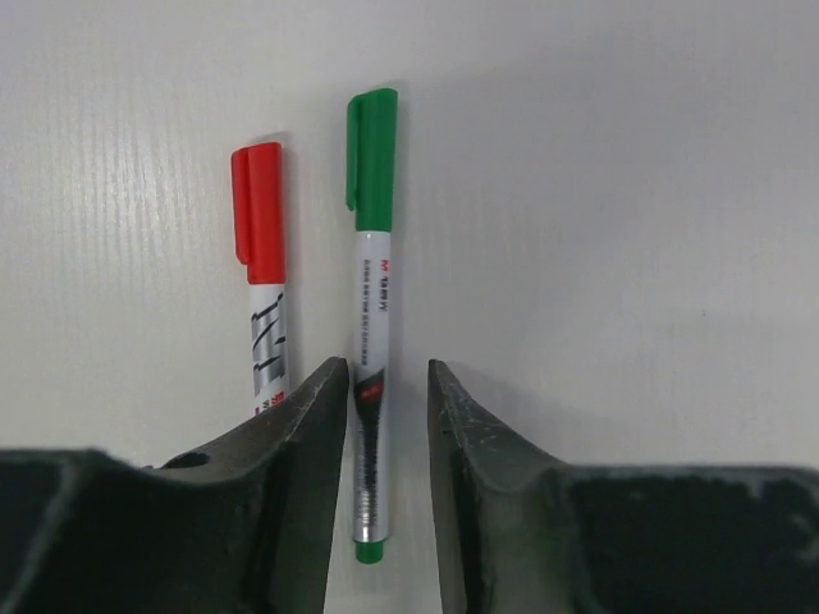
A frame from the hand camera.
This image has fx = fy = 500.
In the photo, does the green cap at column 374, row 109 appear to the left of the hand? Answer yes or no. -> Yes
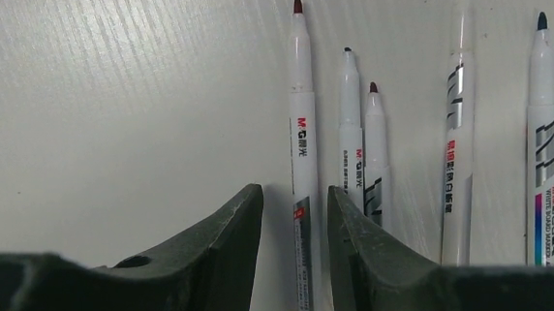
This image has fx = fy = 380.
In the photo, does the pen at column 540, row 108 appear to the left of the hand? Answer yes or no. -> No
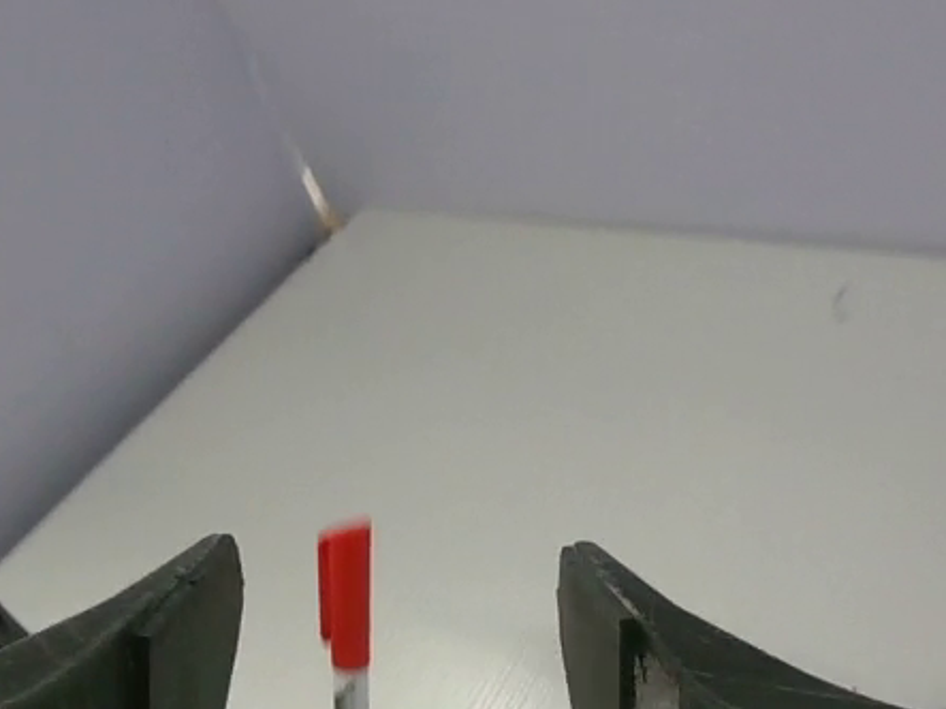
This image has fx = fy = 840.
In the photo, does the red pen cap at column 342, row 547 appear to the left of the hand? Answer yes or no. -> Yes
